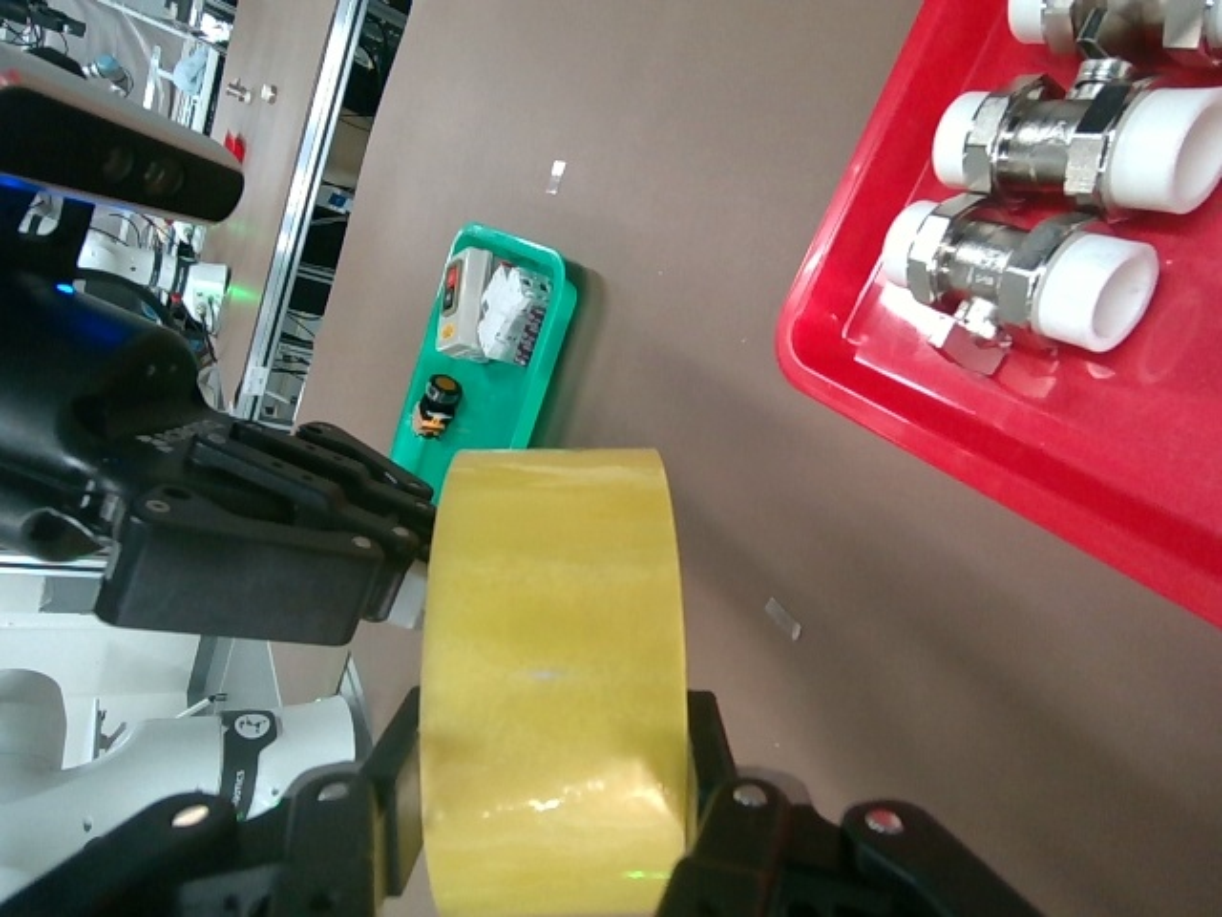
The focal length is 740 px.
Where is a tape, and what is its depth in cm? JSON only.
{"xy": [554, 686], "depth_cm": 12.7}
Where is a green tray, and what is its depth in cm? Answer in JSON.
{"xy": [503, 392], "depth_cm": 70.8}
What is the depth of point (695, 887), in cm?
8.9
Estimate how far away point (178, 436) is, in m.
0.219
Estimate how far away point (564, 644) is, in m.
0.129
